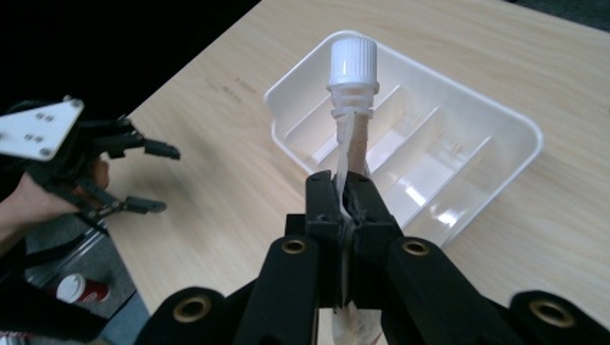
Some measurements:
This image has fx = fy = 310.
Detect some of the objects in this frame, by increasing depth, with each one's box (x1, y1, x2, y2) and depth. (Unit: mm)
white plastic tray: [265, 30, 542, 246]; 344 mm
red paper cup: [56, 273, 109, 303]; 1011 mm

